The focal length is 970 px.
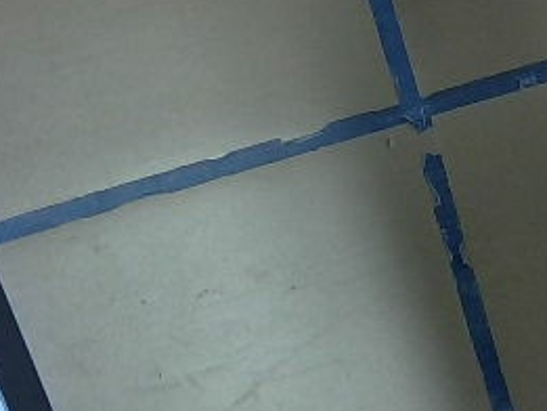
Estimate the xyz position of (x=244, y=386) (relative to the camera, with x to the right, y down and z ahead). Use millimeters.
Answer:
(-13, 85, 464)

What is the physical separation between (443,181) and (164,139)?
0.13m

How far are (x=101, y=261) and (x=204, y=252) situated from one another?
1.84 inches

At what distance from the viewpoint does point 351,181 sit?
1.457 feet

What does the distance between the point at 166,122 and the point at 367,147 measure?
92mm

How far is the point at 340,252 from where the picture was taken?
45.1 centimetres

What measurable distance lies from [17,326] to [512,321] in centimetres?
23.0

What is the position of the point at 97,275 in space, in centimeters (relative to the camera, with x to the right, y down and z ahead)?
(-8.0, 3.2, 45.5)

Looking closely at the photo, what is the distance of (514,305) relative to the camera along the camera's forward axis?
1.491 feet

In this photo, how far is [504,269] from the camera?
451 mm

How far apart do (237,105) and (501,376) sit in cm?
18.0

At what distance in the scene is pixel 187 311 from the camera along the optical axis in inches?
17.99

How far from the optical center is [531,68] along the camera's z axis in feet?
1.42

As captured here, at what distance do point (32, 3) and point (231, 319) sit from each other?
168 mm

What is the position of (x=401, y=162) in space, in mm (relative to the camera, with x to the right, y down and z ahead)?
(59, -20, 442)

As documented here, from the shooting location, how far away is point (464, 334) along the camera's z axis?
458 mm

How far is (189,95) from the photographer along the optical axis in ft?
1.44

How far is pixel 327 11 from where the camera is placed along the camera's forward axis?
16.90 inches
